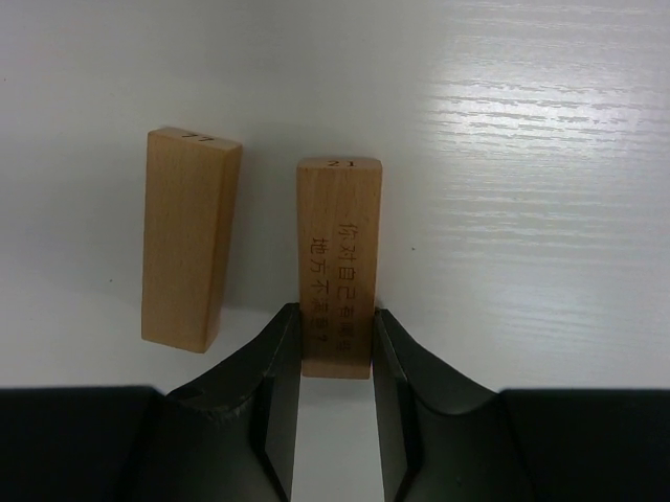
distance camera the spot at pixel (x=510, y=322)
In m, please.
0.148
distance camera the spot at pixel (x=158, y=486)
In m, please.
0.038
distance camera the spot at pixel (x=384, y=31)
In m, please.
0.118
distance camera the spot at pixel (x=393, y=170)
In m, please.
0.132
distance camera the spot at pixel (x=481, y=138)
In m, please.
0.126
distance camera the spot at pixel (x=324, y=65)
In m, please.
0.122
